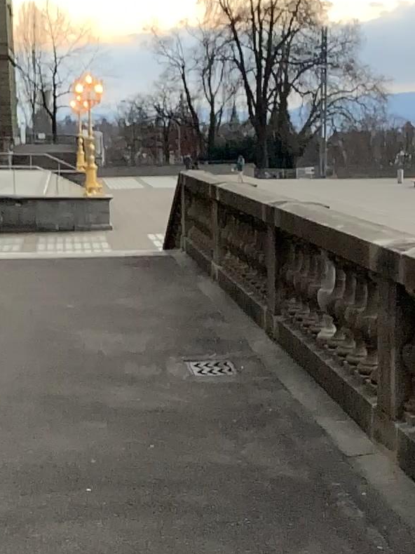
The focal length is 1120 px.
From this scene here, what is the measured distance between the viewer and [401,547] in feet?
14.4

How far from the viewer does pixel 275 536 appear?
4445mm

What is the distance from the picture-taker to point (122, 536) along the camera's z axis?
14.4 ft

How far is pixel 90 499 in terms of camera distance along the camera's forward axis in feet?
15.7
